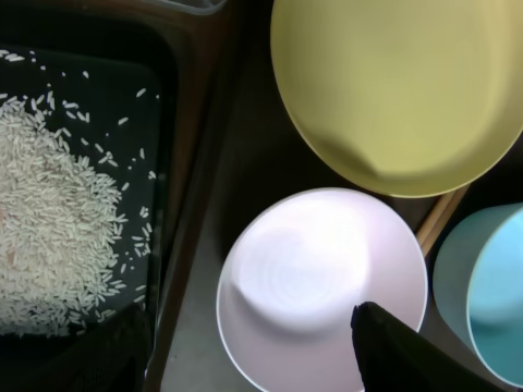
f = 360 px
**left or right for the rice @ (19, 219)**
left

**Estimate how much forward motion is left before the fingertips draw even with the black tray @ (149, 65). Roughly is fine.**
0.15 m

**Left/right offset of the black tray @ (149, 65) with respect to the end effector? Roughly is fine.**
left by 0.06 m

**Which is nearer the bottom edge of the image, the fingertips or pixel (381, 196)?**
the fingertips

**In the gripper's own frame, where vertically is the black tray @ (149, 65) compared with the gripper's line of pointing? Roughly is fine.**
up by 0.05 m

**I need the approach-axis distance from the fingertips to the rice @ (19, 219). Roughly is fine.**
0.10 m

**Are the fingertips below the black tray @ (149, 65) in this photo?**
yes

